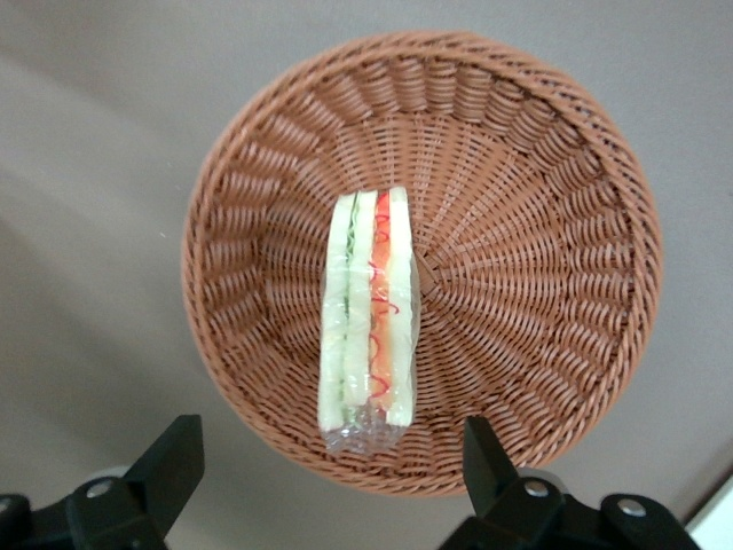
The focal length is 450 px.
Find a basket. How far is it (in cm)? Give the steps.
Location: (538, 249)
Opposite edges: (196, 338), (646, 186)
Apparent size = √((646 − 196)² + (338 − 186)²) = 475 px
Physical size ≈ 29.1 cm
Distance from the camera = focal length × physical size ÷ apparent size = 450 × 29.1 ÷ 475 = 27.6 cm
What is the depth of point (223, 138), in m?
0.266
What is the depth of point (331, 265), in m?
0.248
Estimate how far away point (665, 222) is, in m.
0.300
